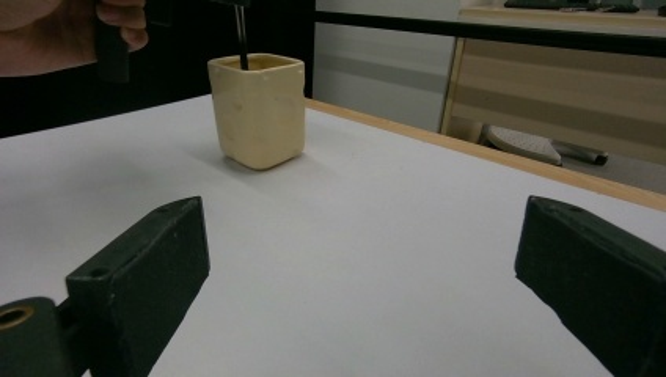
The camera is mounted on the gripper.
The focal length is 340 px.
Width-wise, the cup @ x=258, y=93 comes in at 9.7 cm.
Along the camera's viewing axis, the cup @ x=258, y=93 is 32.9 cm out.
